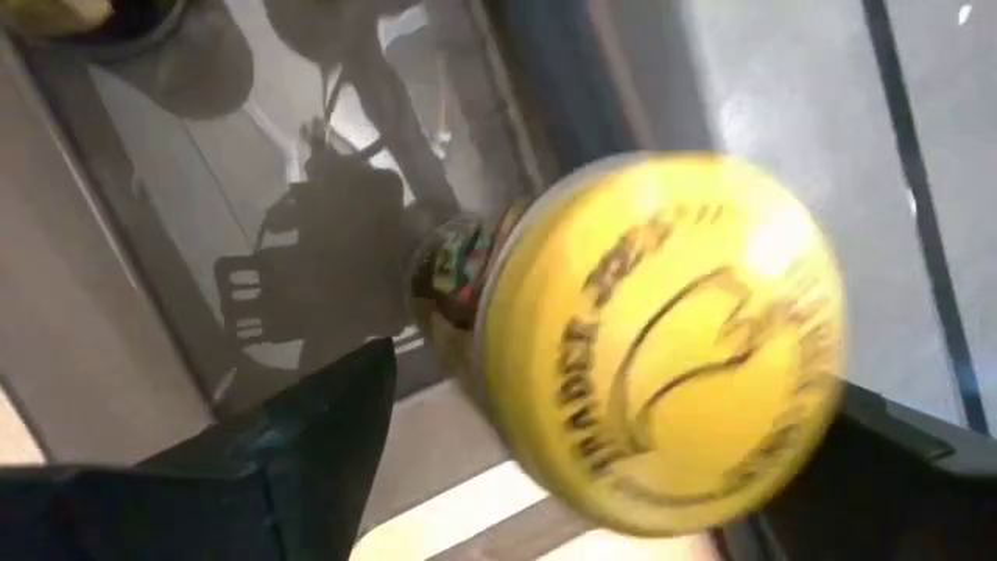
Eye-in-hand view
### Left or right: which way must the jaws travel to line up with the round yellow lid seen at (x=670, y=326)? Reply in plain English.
To line up with the round yellow lid seen at (x=670, y=326), the gripper must shift right.

